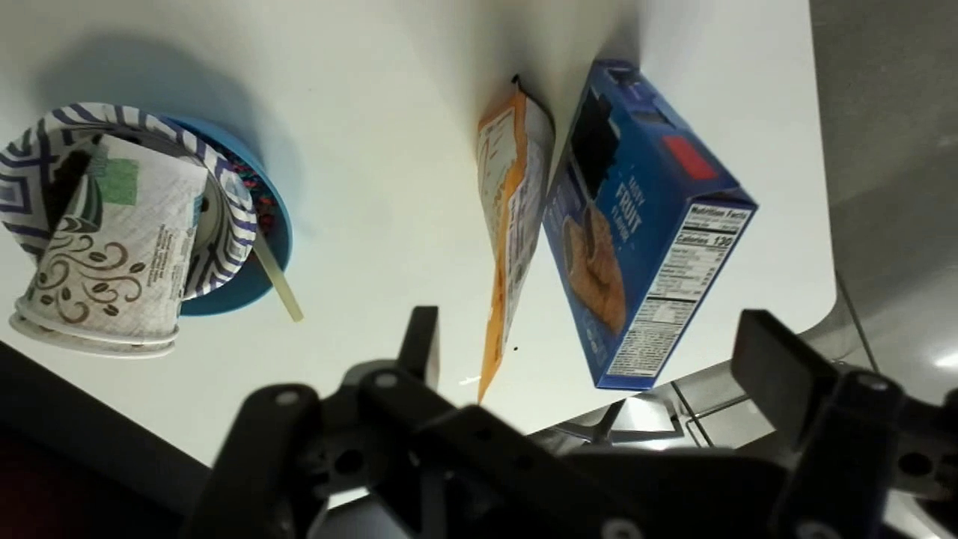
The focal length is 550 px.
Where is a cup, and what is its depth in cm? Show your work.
Pixel: (105, 293)
Edges: (88, 340), (152, 151)
Apparent size = √((152 − 88)² + (340 − 151)²) = 200 px
True size ≈ 11.6 cm
Depth = focal length × true size ÷ apparent size = 550 × 11.6 ÷ 200 = 31.9 cm
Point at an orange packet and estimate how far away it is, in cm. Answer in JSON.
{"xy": [517, 132], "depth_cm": 36.9}
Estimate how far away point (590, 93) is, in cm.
40.9
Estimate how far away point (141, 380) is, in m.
0.584
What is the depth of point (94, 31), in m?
0.369
